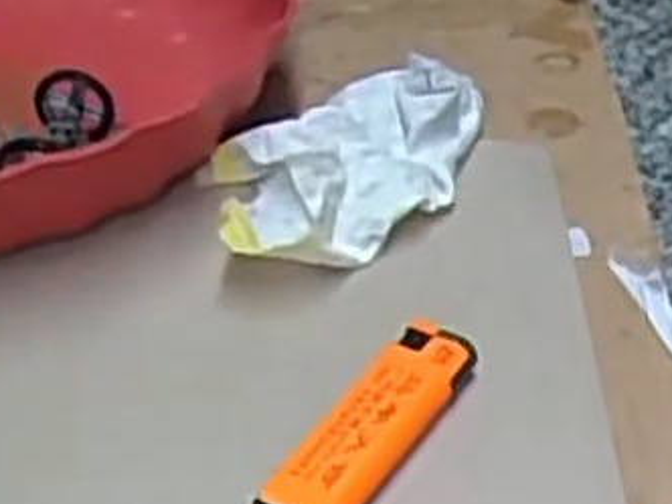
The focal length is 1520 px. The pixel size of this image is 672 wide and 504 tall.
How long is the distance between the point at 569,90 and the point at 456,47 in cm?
4.9

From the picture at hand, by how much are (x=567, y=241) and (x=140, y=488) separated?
16.1cm

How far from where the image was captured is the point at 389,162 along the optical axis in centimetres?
50.0

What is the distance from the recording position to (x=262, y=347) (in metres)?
0.457

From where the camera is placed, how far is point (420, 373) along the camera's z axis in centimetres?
42.2

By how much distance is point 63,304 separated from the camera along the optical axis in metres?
0.478

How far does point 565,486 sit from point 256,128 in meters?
0.169

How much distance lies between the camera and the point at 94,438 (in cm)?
43.2

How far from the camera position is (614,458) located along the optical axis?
16.21 inches

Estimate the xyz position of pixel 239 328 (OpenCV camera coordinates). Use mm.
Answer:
(-29, 23, 463)

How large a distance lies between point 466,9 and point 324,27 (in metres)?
0.057

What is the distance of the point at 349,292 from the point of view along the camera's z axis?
0.468m

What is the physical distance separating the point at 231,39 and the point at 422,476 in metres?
0.244

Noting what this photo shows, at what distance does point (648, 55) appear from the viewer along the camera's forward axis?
60.3 cm

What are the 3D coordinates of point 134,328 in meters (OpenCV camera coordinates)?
(-0.061, 0.023, 0.467)

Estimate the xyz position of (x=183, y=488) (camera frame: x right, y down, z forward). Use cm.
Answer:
(-4.1, 6.4, 41.4)

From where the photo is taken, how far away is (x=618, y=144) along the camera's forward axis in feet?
1.770

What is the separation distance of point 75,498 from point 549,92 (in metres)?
0.243
